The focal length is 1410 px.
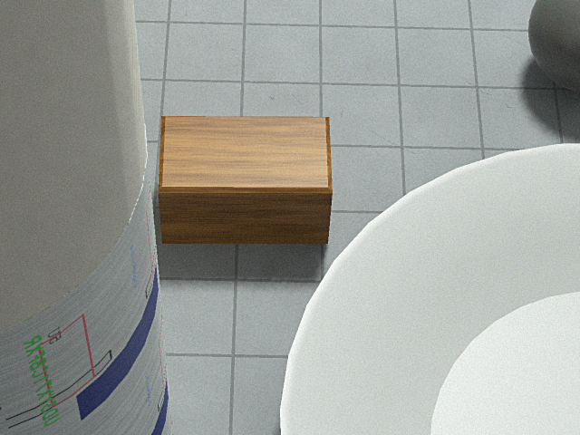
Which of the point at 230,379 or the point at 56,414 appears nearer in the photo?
the point at 56,414

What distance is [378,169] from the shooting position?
46.7 centimetres

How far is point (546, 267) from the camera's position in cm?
43.7

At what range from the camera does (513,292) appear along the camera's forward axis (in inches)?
17.07

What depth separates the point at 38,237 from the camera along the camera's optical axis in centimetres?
23.5

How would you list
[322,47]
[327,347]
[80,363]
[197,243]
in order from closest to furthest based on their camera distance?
[80,363] < [327,347] < [197,243] < [322,47]

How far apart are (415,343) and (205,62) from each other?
13.5 cm

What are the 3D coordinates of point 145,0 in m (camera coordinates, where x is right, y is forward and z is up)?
(-0.052, 0.508, 0.078)

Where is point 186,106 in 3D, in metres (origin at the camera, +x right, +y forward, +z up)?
(-0.035, 0.480, 0.038)

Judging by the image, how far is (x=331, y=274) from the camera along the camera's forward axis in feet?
1.362

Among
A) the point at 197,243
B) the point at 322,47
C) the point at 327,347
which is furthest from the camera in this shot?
the point at 322,47

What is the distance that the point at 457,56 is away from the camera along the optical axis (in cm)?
49.7

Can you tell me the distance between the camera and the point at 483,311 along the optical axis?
430 mm

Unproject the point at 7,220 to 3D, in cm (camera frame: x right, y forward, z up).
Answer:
(-4.5, 22.6, -0.1)

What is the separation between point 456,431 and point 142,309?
0.480 feet

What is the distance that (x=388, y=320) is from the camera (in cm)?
41.8

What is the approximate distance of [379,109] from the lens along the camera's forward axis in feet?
1.581

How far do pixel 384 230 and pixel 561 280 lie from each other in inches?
2.31

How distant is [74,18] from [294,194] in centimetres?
22.1

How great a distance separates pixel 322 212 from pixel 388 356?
0.166ft

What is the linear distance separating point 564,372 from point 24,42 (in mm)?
260

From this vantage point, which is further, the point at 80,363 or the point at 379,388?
the point at 379,388
